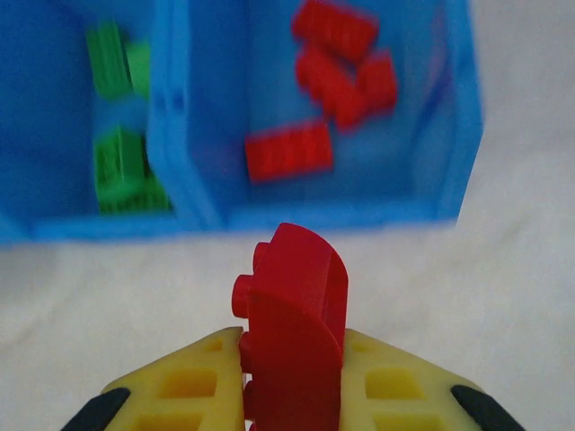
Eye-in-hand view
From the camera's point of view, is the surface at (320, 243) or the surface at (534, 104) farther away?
The surface at (534, 104)
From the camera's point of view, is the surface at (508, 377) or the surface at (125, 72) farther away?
The surface at (125, 72)
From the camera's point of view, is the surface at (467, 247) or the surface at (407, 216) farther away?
The surface at (467, 247)
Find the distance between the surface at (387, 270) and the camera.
Roughly 26.0 cm
